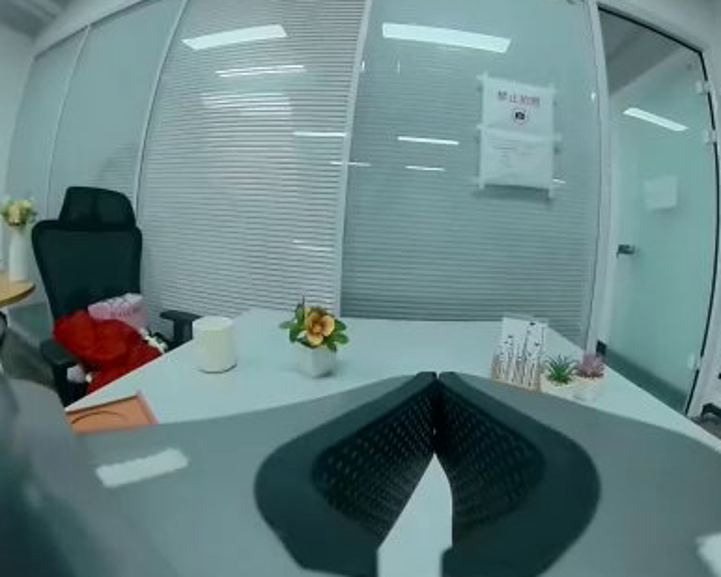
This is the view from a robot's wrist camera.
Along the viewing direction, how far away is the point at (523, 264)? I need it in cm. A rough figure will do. The camera is 97 cm from the point at (523, 264).
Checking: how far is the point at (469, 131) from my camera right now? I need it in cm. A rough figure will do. Maybe 91 cm.
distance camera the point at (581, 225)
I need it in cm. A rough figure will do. It's about 89 cm away.
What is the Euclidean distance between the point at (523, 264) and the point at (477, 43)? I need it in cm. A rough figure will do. I get 95 cm.
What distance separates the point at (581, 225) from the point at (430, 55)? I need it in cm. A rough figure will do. My estimate is 95 cm.
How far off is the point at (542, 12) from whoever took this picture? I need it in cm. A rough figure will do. Its depth is about 71 cm.
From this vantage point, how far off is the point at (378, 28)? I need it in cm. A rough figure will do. It's about 90 cm away.
